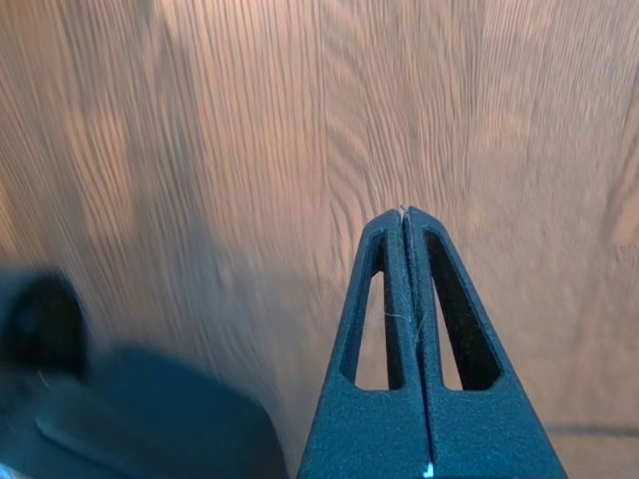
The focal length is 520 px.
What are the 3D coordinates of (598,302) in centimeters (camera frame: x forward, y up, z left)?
(48.7, -6.2, -27.5)

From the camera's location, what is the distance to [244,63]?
16.76 inches

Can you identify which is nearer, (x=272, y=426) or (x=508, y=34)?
(x=508, y=34)

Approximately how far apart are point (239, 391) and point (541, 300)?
0.345m

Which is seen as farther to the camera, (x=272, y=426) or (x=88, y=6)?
(x=272, y=426)

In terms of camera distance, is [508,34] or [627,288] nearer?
[508,34]

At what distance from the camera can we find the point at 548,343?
51.6 centimetres

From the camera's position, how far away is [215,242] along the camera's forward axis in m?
0.509

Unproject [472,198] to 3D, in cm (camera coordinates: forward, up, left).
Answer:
(45.4, 3.7, -13.7)

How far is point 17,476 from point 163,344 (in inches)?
10.07

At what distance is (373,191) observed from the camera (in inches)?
18.26

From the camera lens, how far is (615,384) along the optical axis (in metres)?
0.531

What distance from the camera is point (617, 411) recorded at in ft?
1.800

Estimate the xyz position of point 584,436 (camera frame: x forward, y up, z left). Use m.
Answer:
(0.569, -0.229, -0.307)

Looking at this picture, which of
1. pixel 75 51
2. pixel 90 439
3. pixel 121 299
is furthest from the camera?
pixel 121 299

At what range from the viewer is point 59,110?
0.464m

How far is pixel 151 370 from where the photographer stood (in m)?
0.523

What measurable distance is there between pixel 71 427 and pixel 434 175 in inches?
13.16

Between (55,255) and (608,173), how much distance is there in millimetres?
528

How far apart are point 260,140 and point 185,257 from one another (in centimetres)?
14.7

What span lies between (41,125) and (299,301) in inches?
11.06

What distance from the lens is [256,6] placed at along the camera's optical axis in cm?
40.4

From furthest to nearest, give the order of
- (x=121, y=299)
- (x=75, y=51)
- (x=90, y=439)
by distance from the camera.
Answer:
1. (x=121, y=299)
2. (x=75, y=51)
3. (x=90, y=439)
